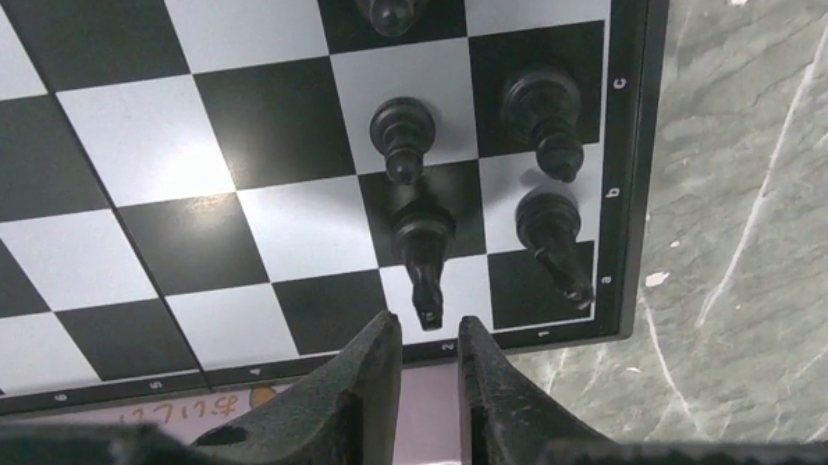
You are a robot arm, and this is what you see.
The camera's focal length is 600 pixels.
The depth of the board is 6.1 in.
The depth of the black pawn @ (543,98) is 5.4 in.
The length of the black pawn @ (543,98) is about 1.0 in.
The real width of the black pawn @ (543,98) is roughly 0.6 in.
